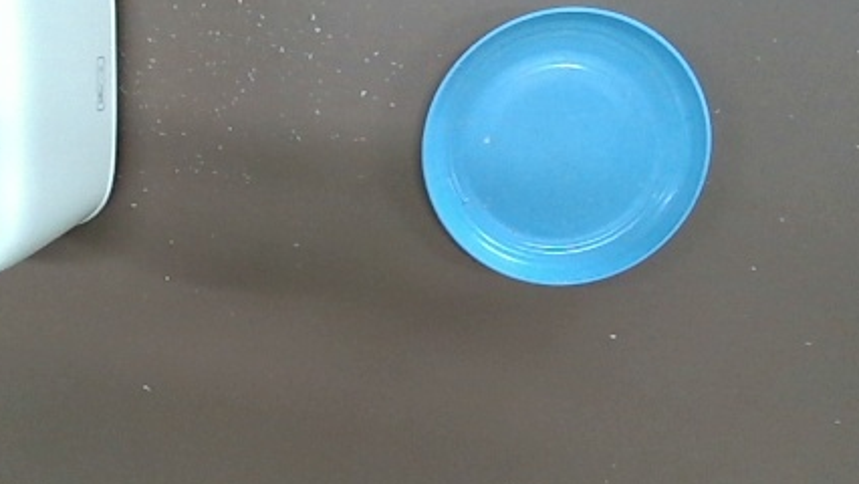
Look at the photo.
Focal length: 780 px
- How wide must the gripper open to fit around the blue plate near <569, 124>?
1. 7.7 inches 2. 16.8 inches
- 1
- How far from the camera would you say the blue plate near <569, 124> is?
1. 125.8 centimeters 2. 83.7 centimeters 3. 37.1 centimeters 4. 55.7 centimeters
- 4
